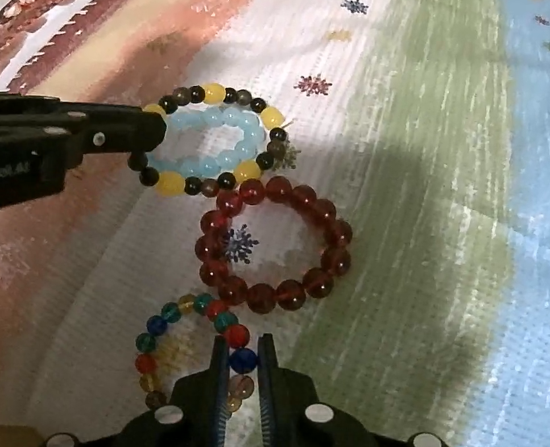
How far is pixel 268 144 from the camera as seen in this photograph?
19.3 centimetres

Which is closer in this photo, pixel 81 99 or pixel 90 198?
pixel 90 198

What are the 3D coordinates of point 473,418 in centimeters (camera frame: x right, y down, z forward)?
(9.0, 8.1, 11.7)

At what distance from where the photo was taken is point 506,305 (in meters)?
0.137

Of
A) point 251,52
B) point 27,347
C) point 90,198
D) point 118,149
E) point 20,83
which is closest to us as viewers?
point 118,149

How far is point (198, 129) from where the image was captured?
20.6 centimetres

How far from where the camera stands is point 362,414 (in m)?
0.126

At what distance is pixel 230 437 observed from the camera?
12.8 cm

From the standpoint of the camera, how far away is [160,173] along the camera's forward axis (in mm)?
188

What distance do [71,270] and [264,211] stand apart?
0.112 m

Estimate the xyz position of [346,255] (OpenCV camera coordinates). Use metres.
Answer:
(0.032, 0.014, 0.153)

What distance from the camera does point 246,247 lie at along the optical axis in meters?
0.168

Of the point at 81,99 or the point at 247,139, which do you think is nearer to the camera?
the point at 247,139

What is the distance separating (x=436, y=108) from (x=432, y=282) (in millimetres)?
114

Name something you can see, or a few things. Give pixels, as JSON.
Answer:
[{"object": "multicolour bracelet", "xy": [149, 343]}, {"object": "pale blue bracelet", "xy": [217, 140]}, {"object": "dark red bracelet", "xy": [274, 248]}]

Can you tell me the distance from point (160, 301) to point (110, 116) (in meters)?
0.089

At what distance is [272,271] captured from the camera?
0.527 feet

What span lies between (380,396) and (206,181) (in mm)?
137
